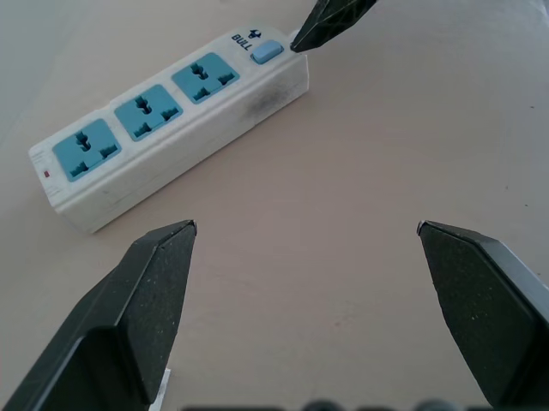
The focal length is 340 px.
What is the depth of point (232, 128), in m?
0.22
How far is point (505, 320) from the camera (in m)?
0.07
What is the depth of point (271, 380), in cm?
16.2
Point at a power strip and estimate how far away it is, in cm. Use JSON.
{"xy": [99, 166], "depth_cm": 19.1}
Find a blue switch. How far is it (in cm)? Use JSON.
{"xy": [271, 47], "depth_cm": 21.2}
